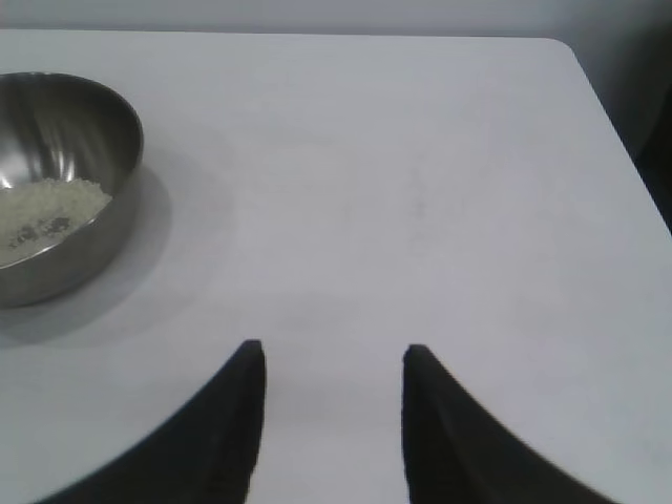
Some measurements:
Q: Distance of the spot at pixel x=559, y=320 from the lens? Roughly is fine.
A: 246 millimetres
Q: Depth check: which is nearer the camera, the rice container at x=106, y=236 or the spot at pixel x=533, y=37?
A: The rice container at x=106, y=236
Q: Measure the rice container at x=106, y=236 to the spot at pixel x=112, y=257, straight line. Roughly is fine.
A: 42 millimetres
Q: Of the spot at pixel x=301, y=64 and the spot at pixel x=200, y=211, which lies nearer to the camera?
A: The spot at pixel x=200, y=211
Q: How far off is the spot at pixel x=559, y=320 from the spot at pixel x=200, y=211? Roughly is fine.
A: 190 millimetres
Q: Under 100 millimetres from the camera, the spot at pixel x=217, y=336?
A: Nope
Q: If you measured straight from the spot at pixel x=135, y=313 to the spot at pixel x=217, y=336 with a ruler, what would you get? Roughly is fine.
A: 42 millimetres
